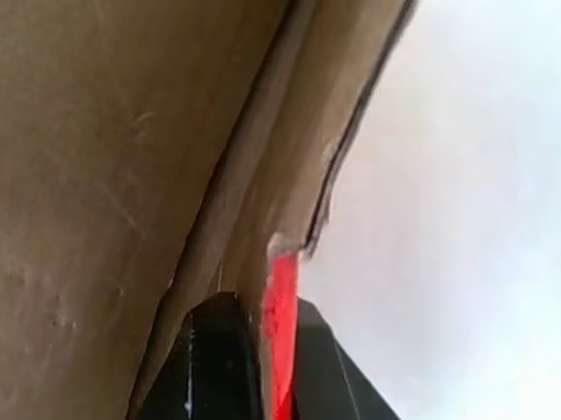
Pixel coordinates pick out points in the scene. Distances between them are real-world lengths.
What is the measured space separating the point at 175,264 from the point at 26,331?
0.029 metres

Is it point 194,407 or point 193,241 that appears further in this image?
point 193,241

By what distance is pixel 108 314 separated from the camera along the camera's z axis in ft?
0.304

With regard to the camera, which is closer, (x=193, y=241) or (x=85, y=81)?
(x=85, y=81)

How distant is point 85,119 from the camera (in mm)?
73

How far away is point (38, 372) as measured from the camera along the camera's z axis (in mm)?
85

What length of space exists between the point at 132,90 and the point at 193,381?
0.038 metres

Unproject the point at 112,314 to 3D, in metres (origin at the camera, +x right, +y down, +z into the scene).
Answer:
(-0.027, 0.017, 0.093)

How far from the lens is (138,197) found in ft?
0.292

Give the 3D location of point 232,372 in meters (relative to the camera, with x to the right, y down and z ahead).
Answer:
(-0.006, 0.019, 0.069)

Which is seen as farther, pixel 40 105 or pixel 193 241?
pixel 193 241

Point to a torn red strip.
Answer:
(279, 347)

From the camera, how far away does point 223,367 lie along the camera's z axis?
0.069m

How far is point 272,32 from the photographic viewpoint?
9.3cm

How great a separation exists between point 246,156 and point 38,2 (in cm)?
4.5

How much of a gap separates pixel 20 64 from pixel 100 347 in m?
0.049

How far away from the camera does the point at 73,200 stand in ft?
0.254

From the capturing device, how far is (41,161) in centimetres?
7.0
